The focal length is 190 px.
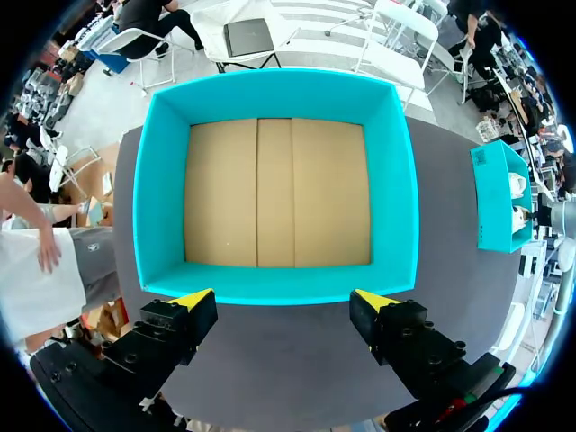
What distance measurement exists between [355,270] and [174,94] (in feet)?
1.358

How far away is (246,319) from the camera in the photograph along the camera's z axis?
0.337 metres

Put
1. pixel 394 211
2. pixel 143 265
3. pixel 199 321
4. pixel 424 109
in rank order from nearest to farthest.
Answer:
pixel 199 321 < pixel 143 265 < pixel 394 211 < pixel 424 109

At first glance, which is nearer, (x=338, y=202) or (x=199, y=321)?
(x=199, y=321)

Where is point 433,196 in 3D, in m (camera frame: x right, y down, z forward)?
(0.341, -0.055, 0.343)

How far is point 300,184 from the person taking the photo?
0.331 metres

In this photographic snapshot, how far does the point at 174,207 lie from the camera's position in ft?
0.971

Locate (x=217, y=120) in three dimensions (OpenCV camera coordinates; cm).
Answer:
(-13.5, -19.6, 31.9)

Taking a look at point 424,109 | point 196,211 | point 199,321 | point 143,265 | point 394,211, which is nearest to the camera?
point 199,321

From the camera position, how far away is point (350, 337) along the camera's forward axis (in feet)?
1.118

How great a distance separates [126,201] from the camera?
33.2 cm

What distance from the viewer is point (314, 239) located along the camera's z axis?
0.331 metres

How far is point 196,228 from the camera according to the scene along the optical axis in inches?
12.95

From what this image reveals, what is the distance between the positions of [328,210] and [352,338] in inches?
11.29

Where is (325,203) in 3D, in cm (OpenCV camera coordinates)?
(6.9, -2.9, 33.2)

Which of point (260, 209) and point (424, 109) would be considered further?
point (424, 109)

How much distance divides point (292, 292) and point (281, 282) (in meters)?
0.039

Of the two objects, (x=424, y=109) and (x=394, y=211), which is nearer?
(x=394, y=211)

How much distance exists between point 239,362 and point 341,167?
1.542 feet

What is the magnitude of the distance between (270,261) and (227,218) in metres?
0.108

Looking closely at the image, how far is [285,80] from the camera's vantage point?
0.710ft

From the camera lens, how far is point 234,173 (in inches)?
12.89

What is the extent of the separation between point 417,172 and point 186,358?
0.470m
